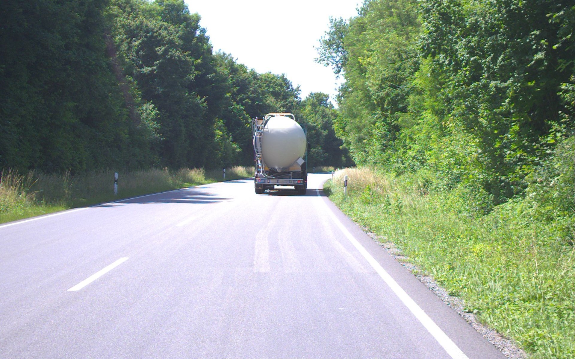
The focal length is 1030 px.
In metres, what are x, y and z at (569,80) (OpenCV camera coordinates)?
(6.92, -2.31, 25.02)

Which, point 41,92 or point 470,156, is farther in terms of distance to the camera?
point 41,92

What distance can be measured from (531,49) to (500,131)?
4.83m

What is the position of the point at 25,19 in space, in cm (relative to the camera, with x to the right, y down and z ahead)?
(-1002, -597, 3945)

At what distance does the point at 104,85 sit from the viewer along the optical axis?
51673 millimetres

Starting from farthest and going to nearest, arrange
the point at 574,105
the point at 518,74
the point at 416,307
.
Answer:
the point at 518,74
the point at 574,105
the point at 416,307

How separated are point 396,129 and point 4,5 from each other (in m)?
30.7

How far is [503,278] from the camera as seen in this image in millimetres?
14000

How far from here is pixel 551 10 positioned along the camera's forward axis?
82.4 feet

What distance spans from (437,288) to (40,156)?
112ft

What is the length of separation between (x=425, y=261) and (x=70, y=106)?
1300 inches

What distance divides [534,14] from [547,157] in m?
3.50

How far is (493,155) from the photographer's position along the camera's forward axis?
30.0m

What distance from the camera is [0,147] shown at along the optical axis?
40.7 metres

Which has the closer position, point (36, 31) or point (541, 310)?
point (541, 310)

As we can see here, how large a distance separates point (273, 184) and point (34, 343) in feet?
137

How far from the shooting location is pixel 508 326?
9869 millimetres

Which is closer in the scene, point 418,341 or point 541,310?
point 418,341

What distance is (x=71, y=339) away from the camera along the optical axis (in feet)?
28.7

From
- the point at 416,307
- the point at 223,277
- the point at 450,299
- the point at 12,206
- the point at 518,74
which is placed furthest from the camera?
the point at 12,206

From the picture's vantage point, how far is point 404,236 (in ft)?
69.0

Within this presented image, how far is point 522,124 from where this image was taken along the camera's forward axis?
27.4 m

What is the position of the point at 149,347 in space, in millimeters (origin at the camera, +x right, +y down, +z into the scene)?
(-1131, 1418, 8541)
